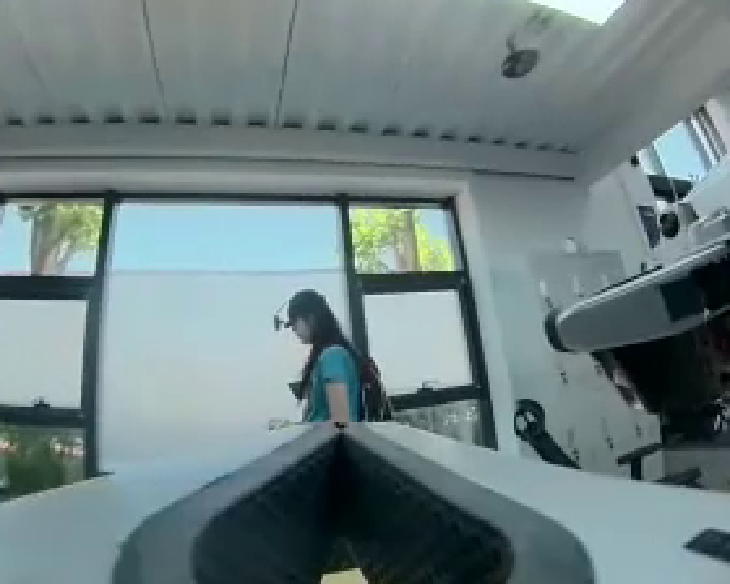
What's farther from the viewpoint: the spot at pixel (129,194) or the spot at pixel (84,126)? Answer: spot at pixel (129,194)
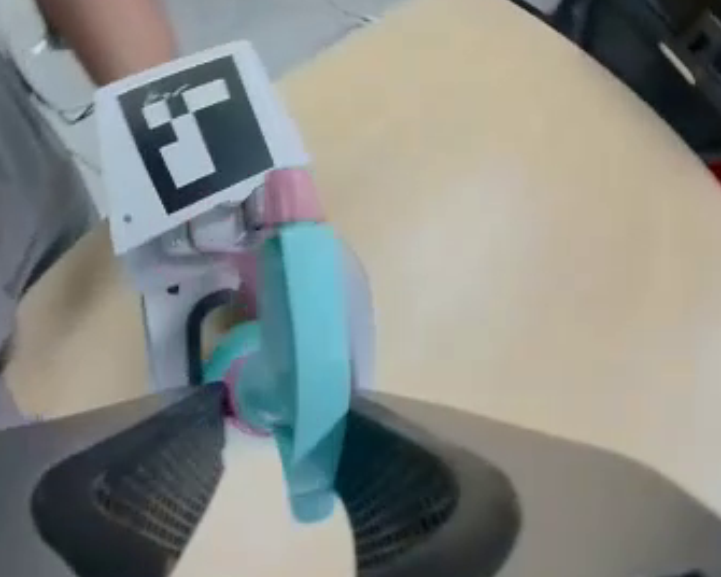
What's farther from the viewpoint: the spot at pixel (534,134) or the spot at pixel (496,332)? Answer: spot at pixel (534,134)
